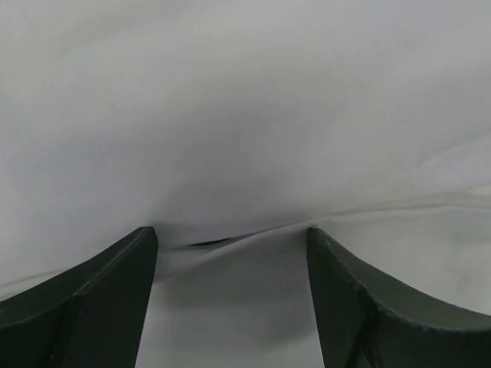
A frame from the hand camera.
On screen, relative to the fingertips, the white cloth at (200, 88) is higher.
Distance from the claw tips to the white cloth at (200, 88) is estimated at 5.8 centimeters.
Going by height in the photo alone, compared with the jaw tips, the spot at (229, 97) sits higher.
